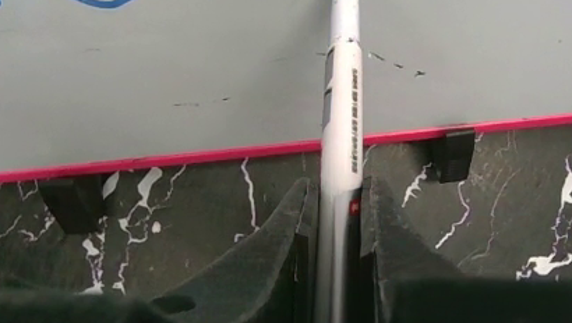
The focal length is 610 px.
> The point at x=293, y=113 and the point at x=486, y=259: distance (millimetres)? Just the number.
119
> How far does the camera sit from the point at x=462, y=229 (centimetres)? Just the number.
28
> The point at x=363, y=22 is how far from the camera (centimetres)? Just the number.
20
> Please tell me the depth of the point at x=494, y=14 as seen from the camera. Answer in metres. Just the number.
0.20
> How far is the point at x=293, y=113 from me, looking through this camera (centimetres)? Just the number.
23
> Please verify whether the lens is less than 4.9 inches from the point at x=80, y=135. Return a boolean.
false
